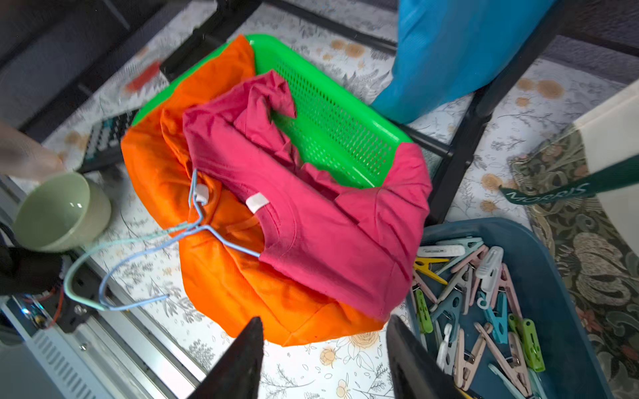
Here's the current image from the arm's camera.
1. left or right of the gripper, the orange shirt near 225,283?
left
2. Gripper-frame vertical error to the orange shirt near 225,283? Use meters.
0.079 down
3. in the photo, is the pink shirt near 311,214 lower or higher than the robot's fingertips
higher
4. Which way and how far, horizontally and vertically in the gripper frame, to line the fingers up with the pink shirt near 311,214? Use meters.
0.015 left; 0.041 down
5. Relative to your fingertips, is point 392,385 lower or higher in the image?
lower
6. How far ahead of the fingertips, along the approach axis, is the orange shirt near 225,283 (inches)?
4.0
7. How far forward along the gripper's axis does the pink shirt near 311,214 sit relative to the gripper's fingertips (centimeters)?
16.4
